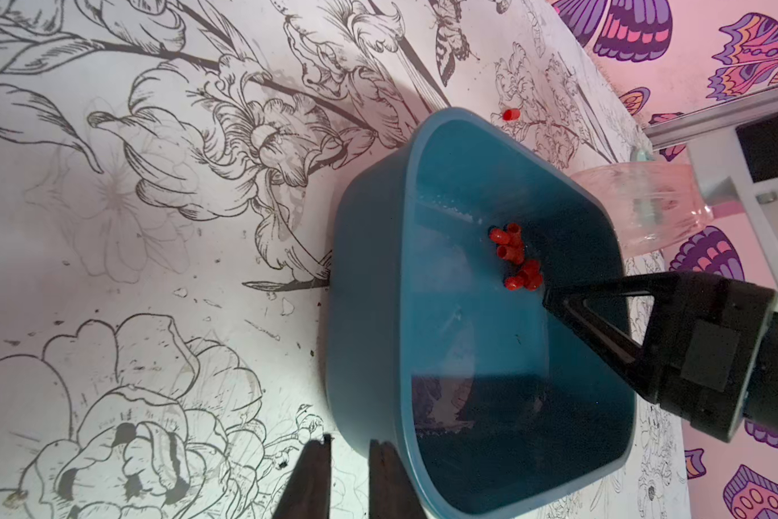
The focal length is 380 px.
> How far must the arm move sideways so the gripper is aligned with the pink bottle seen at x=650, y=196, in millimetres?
The lateral move that lines the hand up with the pink bottle seen at x=650, y=196 is 255 mm right.
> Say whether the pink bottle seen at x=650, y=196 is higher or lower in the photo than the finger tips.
The pink bottle seen at x=650, y=196 is higher in the photo.
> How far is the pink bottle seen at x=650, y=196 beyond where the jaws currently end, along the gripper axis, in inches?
Measured along the approach axis, the fingertips are short of the pink bottle seen at x=650, y=196 by 9.7 in.
